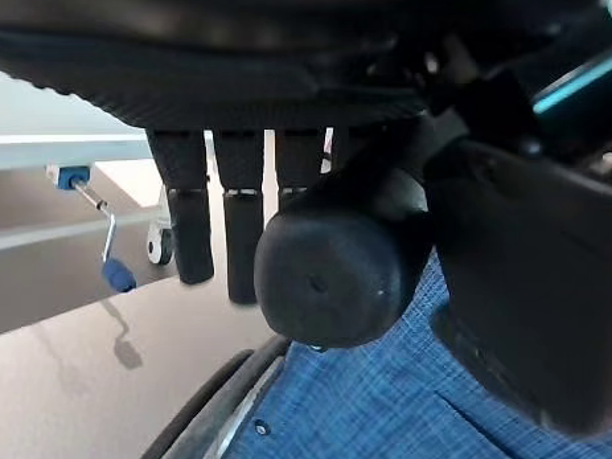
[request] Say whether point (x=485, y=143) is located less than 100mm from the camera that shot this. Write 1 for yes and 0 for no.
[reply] 1
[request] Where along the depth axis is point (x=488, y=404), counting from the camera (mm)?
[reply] approx. 334mm
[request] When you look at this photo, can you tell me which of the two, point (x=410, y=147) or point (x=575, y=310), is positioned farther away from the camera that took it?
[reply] point (x=410, y=147)
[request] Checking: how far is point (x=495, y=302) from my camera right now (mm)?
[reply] approx. 77mm
